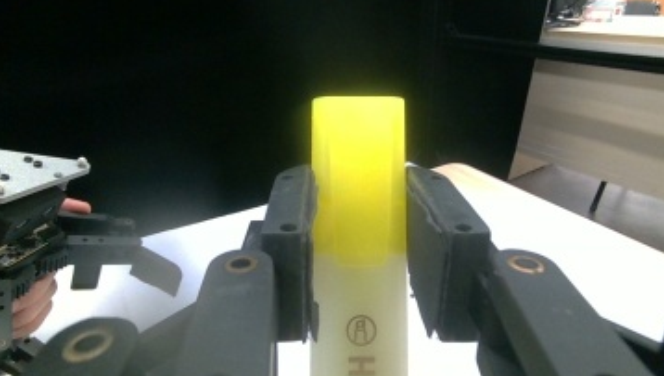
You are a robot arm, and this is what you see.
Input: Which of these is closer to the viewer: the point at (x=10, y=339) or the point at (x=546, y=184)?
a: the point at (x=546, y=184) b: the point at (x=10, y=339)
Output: b
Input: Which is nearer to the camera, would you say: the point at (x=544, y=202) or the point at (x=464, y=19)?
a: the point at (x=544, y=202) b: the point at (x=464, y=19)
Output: a
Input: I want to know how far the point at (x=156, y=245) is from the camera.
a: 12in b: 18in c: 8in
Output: b
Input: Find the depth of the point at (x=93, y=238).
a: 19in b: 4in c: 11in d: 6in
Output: c
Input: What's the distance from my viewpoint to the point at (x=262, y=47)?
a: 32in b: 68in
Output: a
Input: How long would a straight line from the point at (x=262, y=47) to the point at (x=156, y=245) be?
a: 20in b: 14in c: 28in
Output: a
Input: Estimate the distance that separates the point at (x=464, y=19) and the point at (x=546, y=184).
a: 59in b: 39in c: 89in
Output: b
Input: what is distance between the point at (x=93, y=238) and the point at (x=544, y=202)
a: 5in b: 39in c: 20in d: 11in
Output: c
